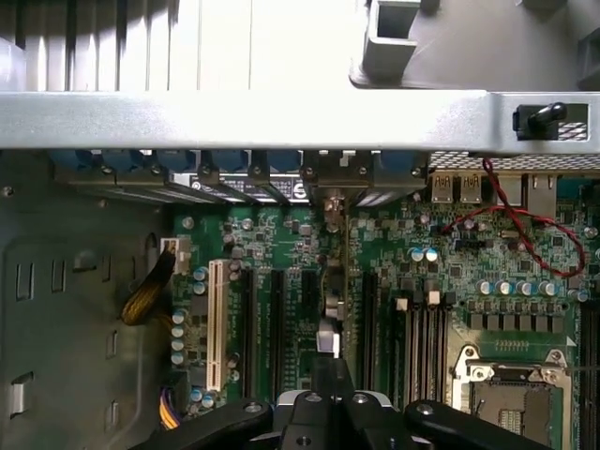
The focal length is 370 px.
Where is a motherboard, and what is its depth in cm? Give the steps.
Location: (451, 318)
Opposite edges: (174, 303), (588, 315)
Apparent size = √((588 - 174)² + (315 - 303)²) = 414 px
Real size ≈ 27.7 cm
Depth = focal length × real size / apparent size = 370 × 27.7 / 414 = 24.8 cm
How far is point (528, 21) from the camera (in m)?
0.26
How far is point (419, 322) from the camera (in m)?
0.24
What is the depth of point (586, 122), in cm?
9.9
